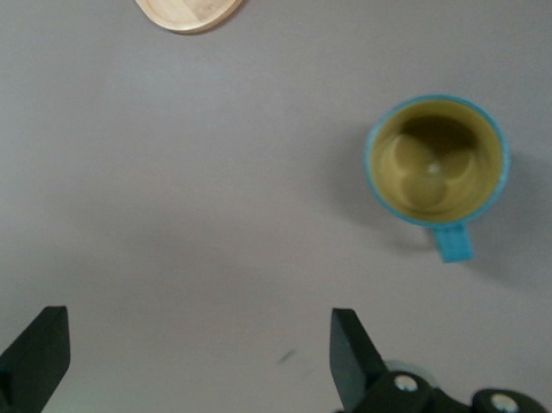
Teleop check — nudging the hand 20 inches forward, would it still be short of the cup?
Answer:
No
What's the horizontal offset of the cup from the tool tip in this view? Measure in inches.
Answer:
For the cup: 6.8 inches to the right.
I'd like to know the vertical offset, gripper frame, from my fingers' line to the cup. Measure in inches.
Answer:
It's 2.1 inches up.
